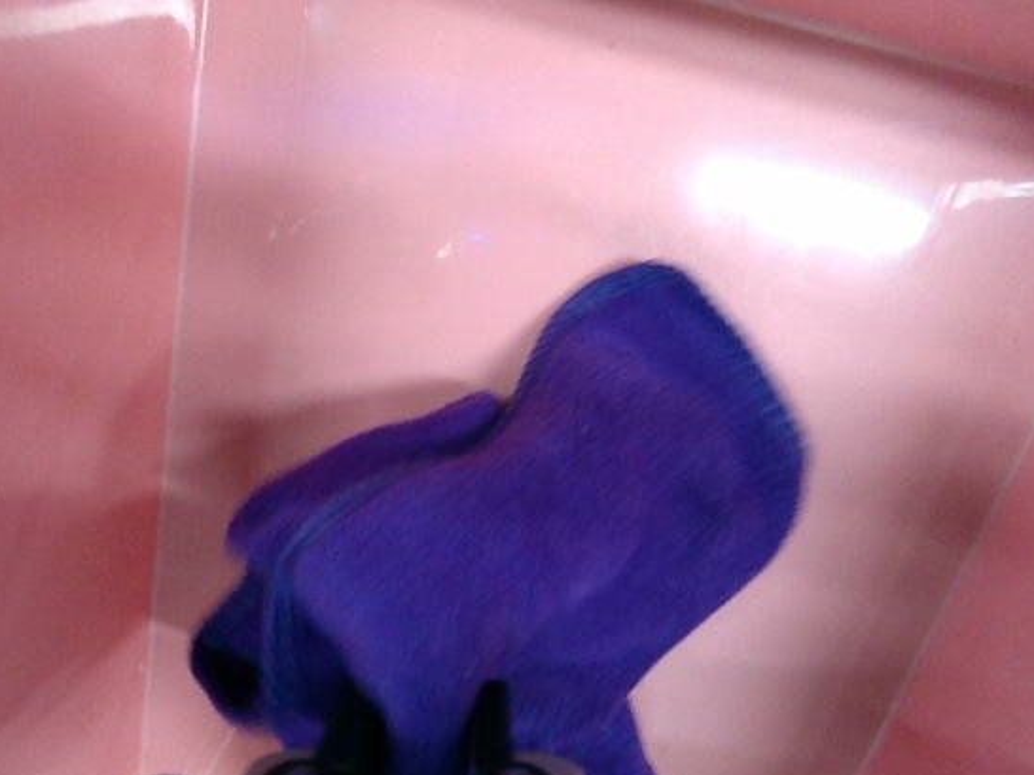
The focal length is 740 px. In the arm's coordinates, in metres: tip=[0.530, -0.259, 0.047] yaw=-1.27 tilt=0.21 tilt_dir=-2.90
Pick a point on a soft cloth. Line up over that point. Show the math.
Soft cloth: at (540, 540)
Spot straight below the gripper: (431, 724)
Offset right in the image ≈ 0.023 m
Offset up in the image ≈ 0.044 m
Image right, in the arm's axes = (cos(yaw), sin(yaw)) = (cos(-1.27), sin(-1.27)) = (0.296, -0.955)
Image up, in the arm's axes = (-sin(yaw), cos(yaw)) = (0.955, 0.296)
Move = offset right × image right + offset up × image up = 0.023 × (0.296, -0.955) + 0.044 × (0.955, 0.296) = (0.049, -0.009) m
Goal = tip + move = (0.530, -0.259) + (0.049, -0.009) = (0.579, -0.268) m
Distance to move = √(0.049² + (-0.009)²) = 0.050 m
Lined up before the move (within 0.02 m)? 0.050 ≥ 0.02, so no
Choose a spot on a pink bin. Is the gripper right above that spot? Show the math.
Pink bin: at (196, 241)
Spot straight below the gripper: (431, 724)
Offset right in the image ≈ -0.055 m
Offset up in the image ≈ 0.103 m
Image right, in the arm's axes = (cos(yaw), sin(yaw)) = (cos(-1.27), sin(-1.27)) = (0.296, -0.955)
Image up, in the arm's axes = (-sin(yaw), cos(yaw)) = (0.955, 0.296)
Move = offset right × image right + offset up × image up = -0.055 × (0.296, -0.955) + 0.103 × (0.955, 0.296) = (0.082, 0.083) m
Goal = tip + move = (0.530, -0.259) + (0.082, 0.083) = (0.612, -0.176) m
Distance to move = √(0.082² + 0.083²) = 0.117 m
Lined up (within 0.02 m)? 0.117 ≥ 0.02, so no
